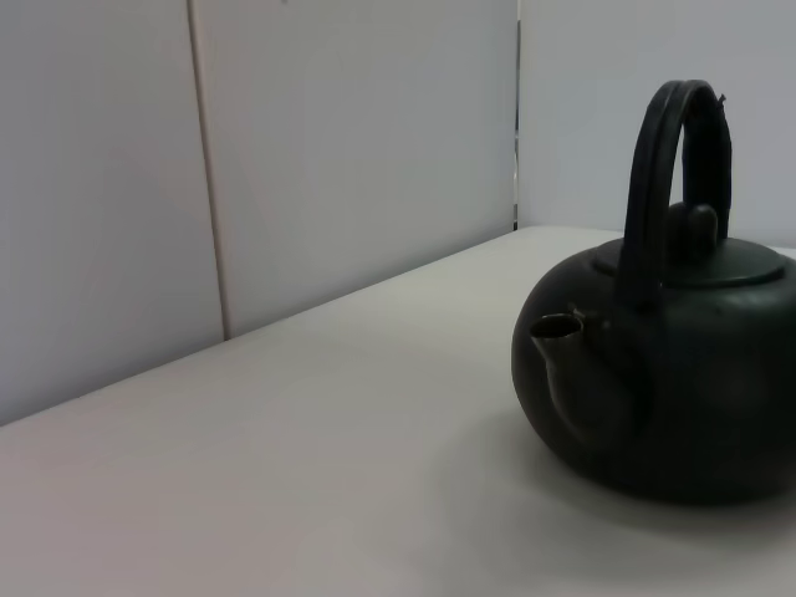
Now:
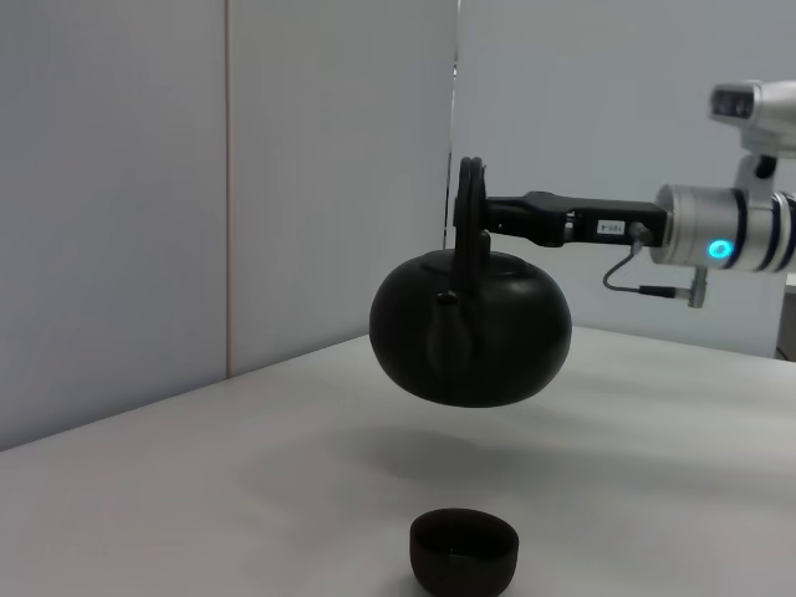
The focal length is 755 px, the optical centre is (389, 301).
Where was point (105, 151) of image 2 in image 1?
out of view
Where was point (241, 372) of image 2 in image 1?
[244, 330]
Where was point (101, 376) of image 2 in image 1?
[26, 356]
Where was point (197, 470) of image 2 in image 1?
[140, 505]
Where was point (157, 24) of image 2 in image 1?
out of view
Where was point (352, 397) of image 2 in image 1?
[390, 362]
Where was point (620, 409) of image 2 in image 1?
hidden
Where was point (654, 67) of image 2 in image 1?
out of view
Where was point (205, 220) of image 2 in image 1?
[166, 124]
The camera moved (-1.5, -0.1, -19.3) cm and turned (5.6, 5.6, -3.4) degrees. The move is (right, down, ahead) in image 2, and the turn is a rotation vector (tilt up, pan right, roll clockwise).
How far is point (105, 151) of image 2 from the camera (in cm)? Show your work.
Match in image 1: out of view, so can't triangulate
Estimated depth: about 54.2 cm
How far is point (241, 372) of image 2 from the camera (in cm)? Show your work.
Match in image 1: (244, 330)
Lens distortion: small
With the camera's turn undone = (244, 330) rotated by (-5.6, -5.6, 3.4) degrees = (160, 395)
Disparity in x = 160 - 241 = -81 px
Pixels from centre = 160 - 389 = -229 px
Depth = (focal length * move right - pixels from centre * move ahead) / disparity = (755 * (-1.5) - (-229) * (-19.3)) / (-81) = (-1132.5 - 4419.7) / (-81) = -5552.2 / (-81) = 68.5 cm
